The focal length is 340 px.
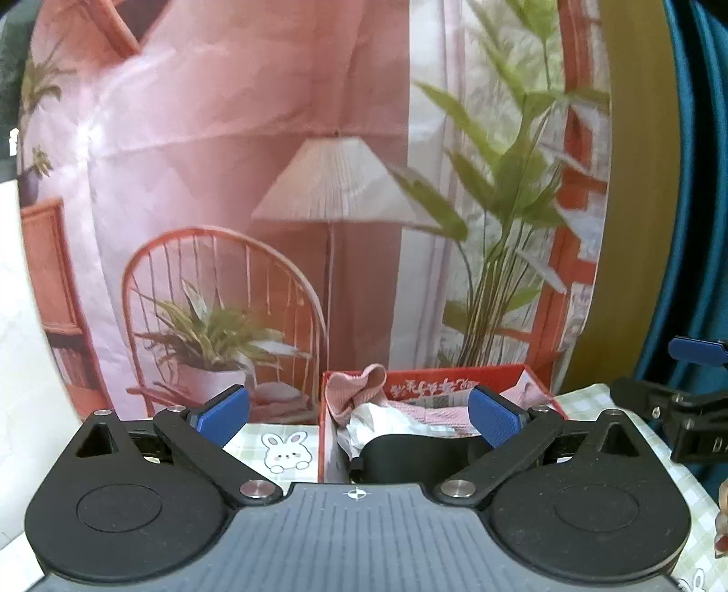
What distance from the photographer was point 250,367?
0.558m

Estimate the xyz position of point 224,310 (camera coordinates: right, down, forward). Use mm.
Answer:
(-208, 3, 516)

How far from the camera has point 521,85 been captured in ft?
1.275

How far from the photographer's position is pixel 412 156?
439 millimetres

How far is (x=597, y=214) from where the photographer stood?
469mm

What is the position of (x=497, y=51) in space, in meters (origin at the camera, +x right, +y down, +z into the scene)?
(0.207, -0.376, 0.367)

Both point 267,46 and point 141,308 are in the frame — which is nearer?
point 267,46

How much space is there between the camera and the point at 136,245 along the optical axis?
18.89 inches

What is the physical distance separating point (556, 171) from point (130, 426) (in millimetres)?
585

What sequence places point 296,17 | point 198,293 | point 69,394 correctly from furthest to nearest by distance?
point 69,394
point 198,293
point 296,17

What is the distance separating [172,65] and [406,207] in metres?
0.437

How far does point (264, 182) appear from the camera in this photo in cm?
44.6

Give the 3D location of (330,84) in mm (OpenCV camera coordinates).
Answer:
(-36, -305, 397)

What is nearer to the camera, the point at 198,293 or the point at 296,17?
the point at 296,17

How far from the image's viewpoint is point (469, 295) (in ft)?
1.803

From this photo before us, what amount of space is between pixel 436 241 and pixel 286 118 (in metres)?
0.280

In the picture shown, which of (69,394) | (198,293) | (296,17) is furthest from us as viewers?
(69,394)

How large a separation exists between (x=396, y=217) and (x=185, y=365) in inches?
17.27

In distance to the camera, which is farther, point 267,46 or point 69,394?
point 69,394

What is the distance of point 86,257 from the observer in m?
0.489

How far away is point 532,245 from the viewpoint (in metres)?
0.507

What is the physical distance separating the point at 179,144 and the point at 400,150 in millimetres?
328

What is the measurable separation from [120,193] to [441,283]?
0.555 meters
